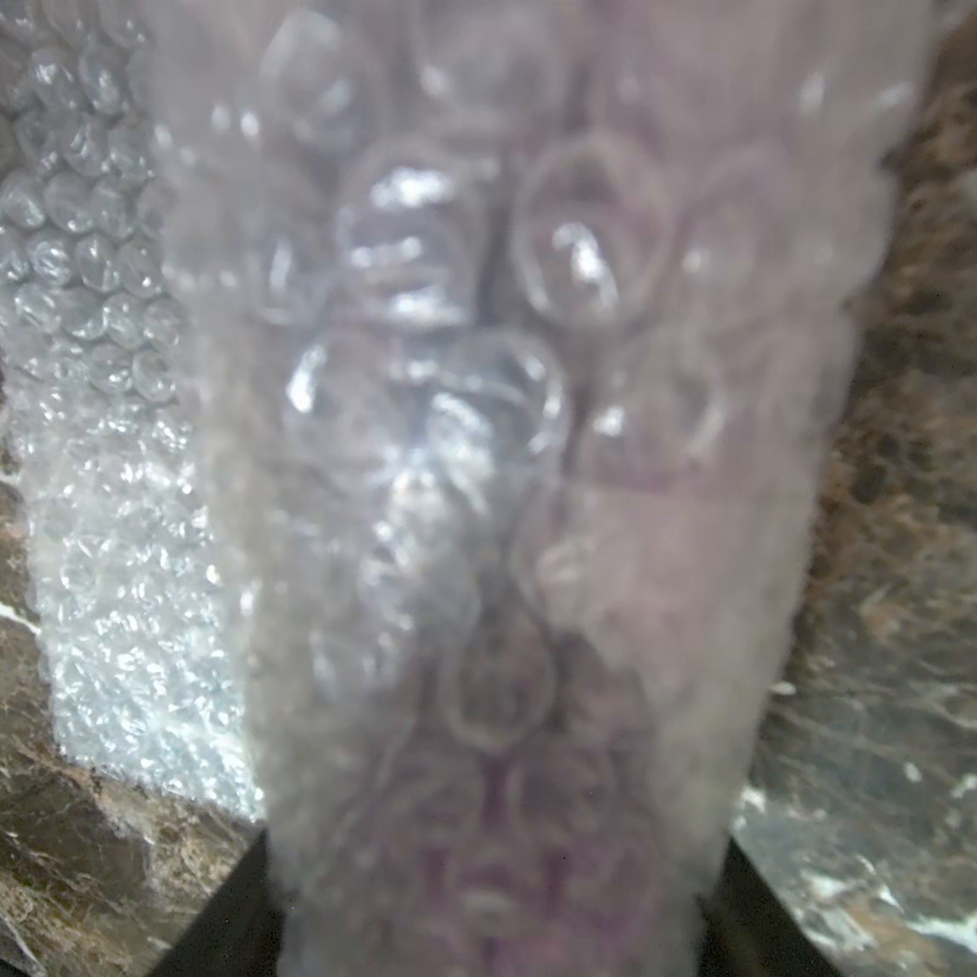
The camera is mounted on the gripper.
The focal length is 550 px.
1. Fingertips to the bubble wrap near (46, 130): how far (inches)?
5.7 inches
